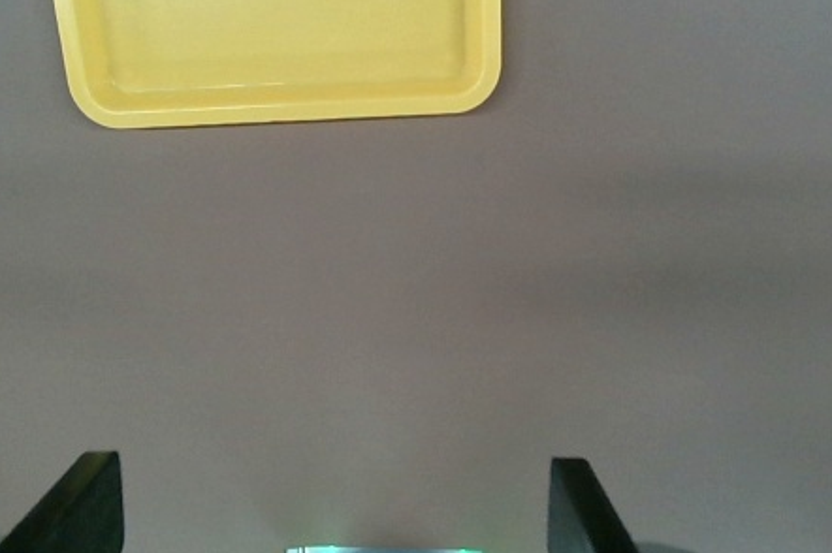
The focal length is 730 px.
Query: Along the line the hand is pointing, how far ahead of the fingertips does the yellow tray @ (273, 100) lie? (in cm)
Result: 42.5 cm
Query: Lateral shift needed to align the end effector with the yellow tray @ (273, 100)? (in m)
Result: 0.077 m left
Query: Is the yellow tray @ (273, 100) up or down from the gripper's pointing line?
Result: up
